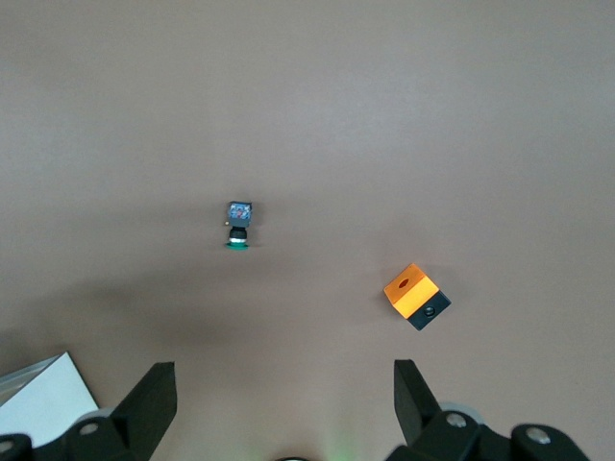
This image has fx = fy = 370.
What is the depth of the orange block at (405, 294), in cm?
59.2
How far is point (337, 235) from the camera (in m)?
0.646
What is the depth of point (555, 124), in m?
0.612
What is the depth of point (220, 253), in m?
0.649
